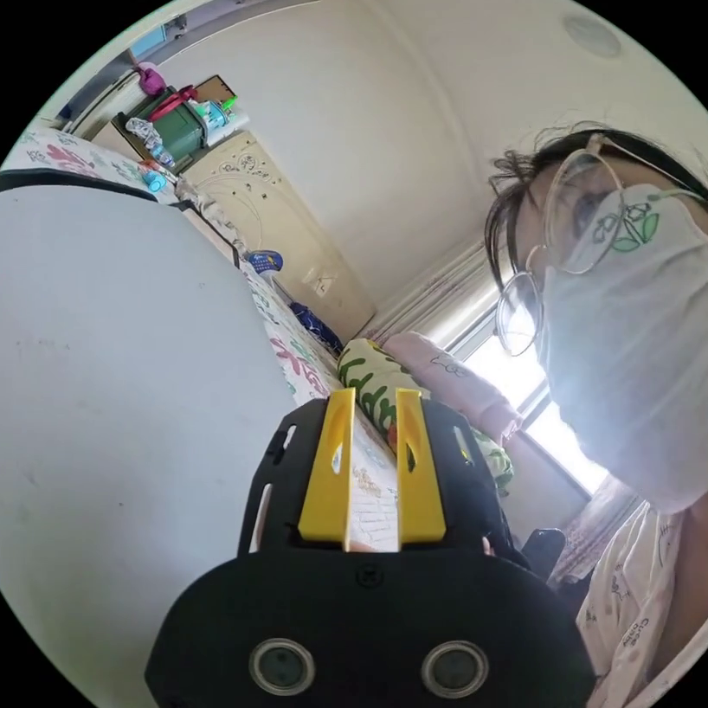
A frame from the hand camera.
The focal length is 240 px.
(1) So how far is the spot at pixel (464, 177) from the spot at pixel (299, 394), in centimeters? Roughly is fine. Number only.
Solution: 312
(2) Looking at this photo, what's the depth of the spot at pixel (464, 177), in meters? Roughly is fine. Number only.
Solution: 2.26
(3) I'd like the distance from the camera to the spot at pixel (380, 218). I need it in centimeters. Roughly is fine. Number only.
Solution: 230
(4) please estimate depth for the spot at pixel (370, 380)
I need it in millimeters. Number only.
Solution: 1158
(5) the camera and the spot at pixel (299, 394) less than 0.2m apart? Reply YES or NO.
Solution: NO.
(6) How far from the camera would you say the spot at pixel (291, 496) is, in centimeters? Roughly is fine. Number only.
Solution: 7
